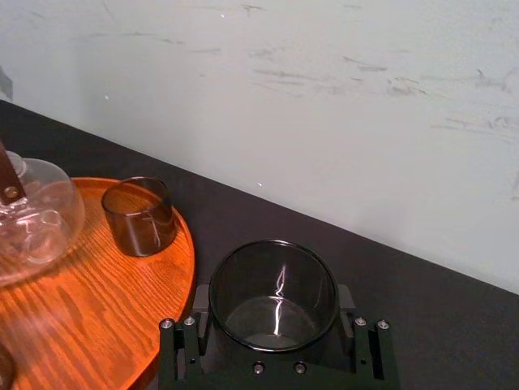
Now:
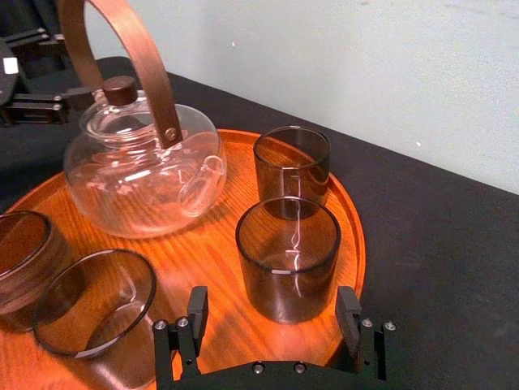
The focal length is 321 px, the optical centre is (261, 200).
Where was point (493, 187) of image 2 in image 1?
[312, 217]
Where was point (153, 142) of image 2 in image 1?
out of view
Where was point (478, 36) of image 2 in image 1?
[280, 107]
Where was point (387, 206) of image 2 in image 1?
[227, 239]
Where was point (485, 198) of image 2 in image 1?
[304, 226]
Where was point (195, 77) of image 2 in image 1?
[76, 124]
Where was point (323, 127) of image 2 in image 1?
[189, 172]
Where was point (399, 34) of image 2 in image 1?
[231, 100]
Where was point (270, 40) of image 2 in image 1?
[137, 96]
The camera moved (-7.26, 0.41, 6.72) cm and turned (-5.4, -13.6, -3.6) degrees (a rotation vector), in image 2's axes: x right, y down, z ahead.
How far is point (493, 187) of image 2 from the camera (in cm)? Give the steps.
Same point in image 1: (312, 217)
Lens distortion: small
Corrected for the turn = (312, 217) rotated by (5.4, 13.6, 3.6) degrees = (394, 193)
Shift in x = 394 − 493 = -99 px
Pixels from centre = 394 − 261 = 133 px
Depth = (focal length × move right − pixels from centre × move ahead) ÷ shift = (321 × (-7.26) − 133 × 6.72) ÷ (-99) = (-2330.46 − 893.76) ÷ (-99) = -3224.22 ÷ (-99) = 32.6 cm
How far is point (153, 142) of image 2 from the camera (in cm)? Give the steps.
Same point in image 1: out of view, so can't triangulate
Depth ≈ 24.7 cm
